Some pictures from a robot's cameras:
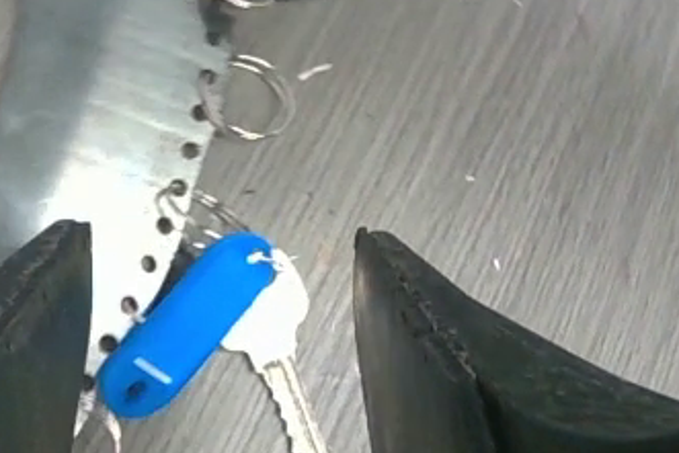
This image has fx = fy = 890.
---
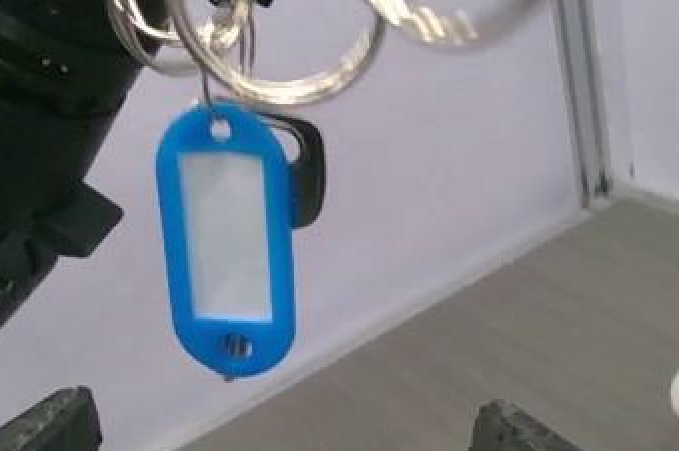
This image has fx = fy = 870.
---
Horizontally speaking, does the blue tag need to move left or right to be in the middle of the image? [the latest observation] right
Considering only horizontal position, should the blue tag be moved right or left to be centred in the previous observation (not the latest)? right
